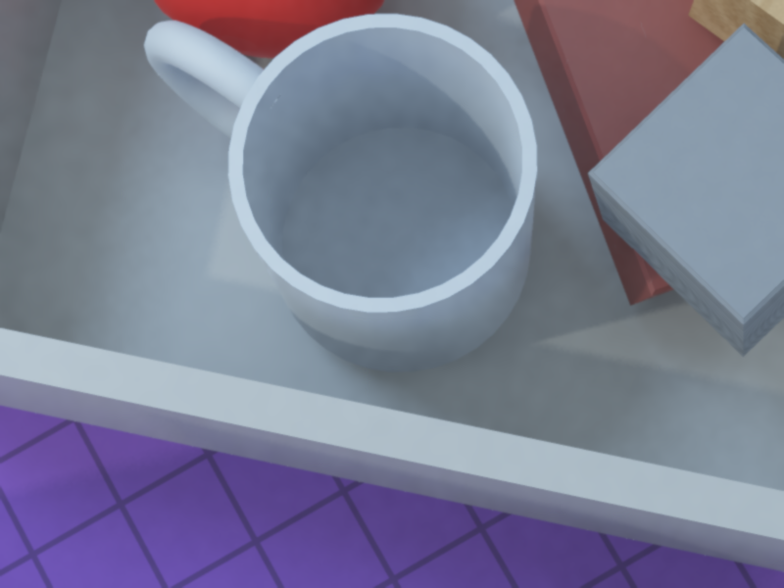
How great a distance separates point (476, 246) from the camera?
45.6 centimetres

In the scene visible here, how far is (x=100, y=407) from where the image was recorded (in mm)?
409

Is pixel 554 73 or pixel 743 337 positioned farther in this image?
pixel 554 73

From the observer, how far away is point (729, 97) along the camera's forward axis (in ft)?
1.238

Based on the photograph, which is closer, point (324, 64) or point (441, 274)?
point (324, 64)

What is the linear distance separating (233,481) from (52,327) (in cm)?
6.1

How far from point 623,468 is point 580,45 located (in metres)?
0.104

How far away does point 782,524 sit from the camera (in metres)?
0.371

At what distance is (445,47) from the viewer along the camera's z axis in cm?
39.5

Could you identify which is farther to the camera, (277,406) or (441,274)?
(441,274)

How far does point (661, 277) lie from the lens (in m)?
0.417

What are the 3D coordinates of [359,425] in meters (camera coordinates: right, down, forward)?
(-0.007, 0.027, 0.380)

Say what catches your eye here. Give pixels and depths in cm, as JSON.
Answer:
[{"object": "block", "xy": [710, 189], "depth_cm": 37.4}]

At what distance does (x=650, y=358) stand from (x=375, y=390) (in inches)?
2.69

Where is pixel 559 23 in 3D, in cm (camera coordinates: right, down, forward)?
(3.9, -6.2, 42.2)

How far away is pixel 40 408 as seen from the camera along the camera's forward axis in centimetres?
44.5

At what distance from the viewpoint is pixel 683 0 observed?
0.424 m

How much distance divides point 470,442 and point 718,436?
0.309 ft
